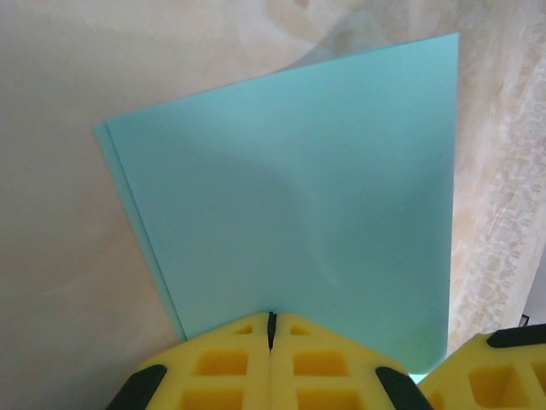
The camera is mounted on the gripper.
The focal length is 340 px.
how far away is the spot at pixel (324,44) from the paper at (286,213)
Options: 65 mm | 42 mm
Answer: 42 mm
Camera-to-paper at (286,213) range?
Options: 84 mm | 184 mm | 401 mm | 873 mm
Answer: 84 mm
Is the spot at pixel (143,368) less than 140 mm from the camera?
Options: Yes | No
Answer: Yes
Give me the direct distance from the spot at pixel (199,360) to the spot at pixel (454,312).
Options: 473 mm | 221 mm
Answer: 221 mm
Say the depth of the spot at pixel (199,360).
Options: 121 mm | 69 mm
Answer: 69 mm
